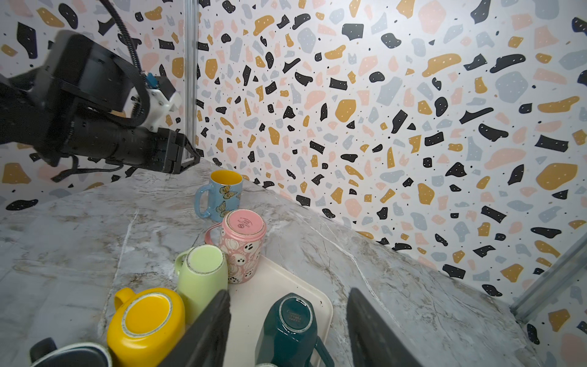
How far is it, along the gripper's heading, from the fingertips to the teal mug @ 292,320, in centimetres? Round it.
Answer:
10
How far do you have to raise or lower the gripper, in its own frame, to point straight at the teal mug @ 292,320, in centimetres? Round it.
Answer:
19 down
